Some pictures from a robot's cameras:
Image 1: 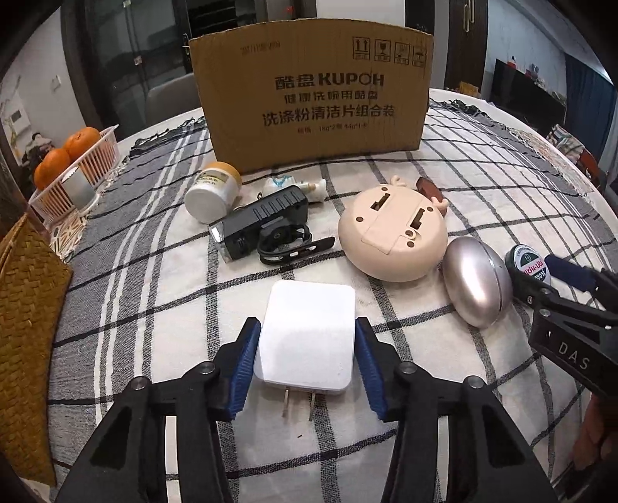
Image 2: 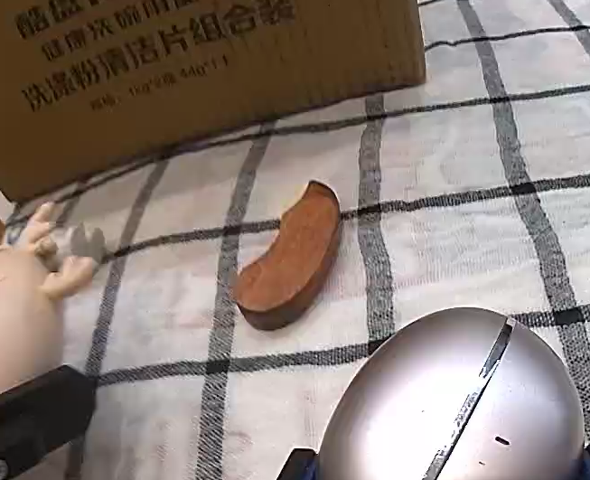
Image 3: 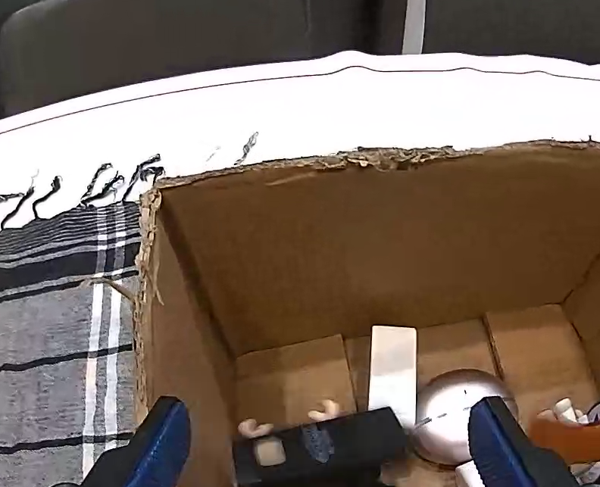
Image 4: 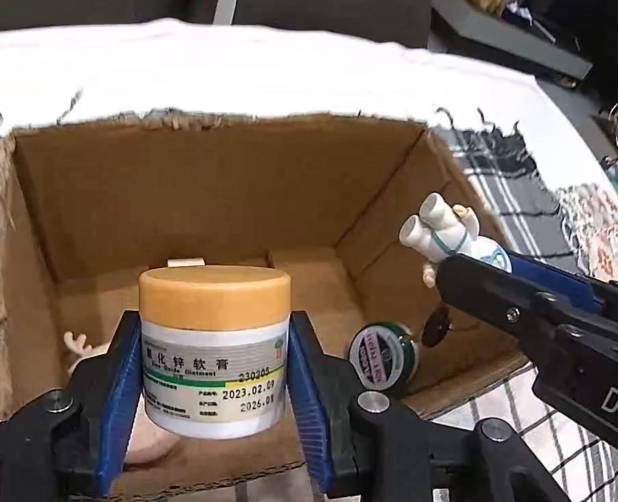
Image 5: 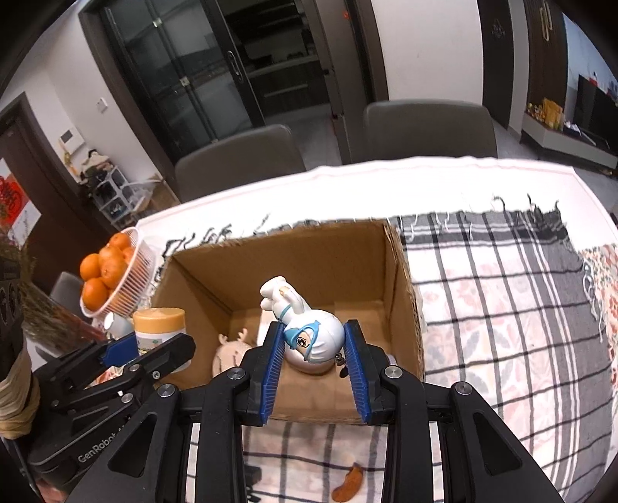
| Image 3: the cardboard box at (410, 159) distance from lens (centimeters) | 16.5 |
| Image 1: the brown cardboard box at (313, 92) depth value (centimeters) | 17.0 |
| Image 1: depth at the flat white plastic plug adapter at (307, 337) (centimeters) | 10.5 |
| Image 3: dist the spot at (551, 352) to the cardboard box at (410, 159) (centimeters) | 17.8 |
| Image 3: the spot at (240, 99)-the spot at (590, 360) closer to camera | spot at (590, 360) |
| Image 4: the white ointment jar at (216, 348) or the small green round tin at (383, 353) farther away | small green round tin |
